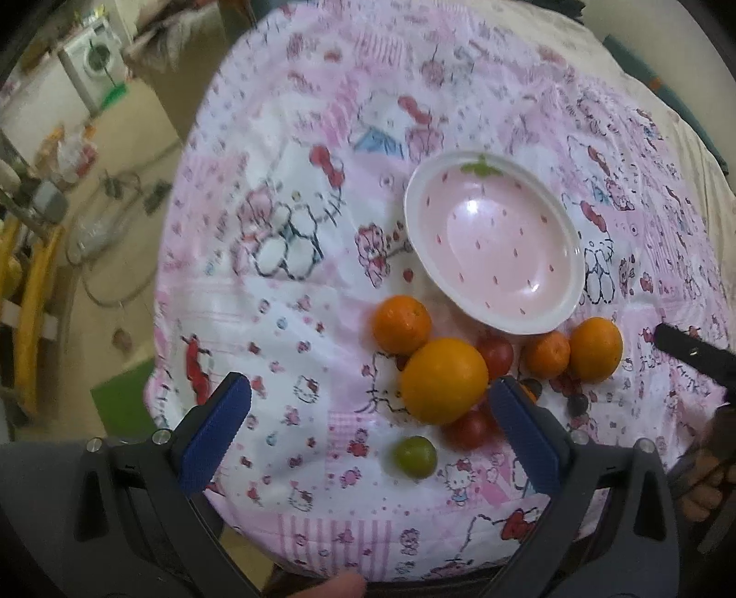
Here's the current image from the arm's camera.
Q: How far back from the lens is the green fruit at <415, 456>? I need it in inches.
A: about 6.5 in
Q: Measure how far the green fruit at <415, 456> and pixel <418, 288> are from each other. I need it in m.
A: about 0.130 m
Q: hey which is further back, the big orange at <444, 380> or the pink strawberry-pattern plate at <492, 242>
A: the pink strawberry-pattern plate
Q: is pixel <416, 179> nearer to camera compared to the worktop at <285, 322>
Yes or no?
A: no
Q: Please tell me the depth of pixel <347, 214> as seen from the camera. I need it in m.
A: about 0.231 m
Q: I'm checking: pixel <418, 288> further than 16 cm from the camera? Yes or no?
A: yes
